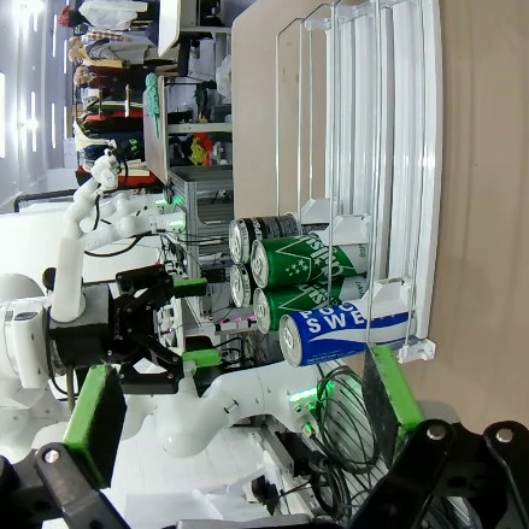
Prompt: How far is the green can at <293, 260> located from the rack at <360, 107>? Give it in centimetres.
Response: 19.7 cm

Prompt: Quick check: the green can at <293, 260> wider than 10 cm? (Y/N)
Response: N

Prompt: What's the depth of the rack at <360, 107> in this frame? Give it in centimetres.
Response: 48.5 cm

